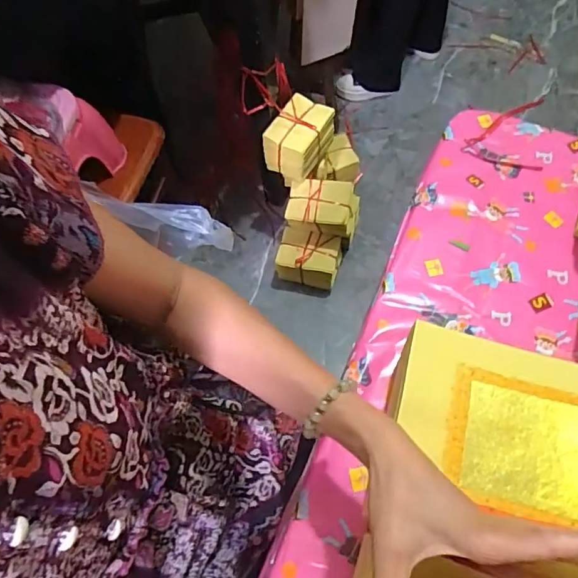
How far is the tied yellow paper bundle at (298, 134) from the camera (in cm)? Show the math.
Opposite edges: (324, 104), (272, 171)
Actual size ≈ 22.1 cm
Apparent size = sqrt((324 - 272)^2 + (171 - 104)^2) = 85 px
Focal length ≈ 470 px
Depth = focal length * actual size / apparent size = 470 * 22.1 / 85 = 122.2 cm
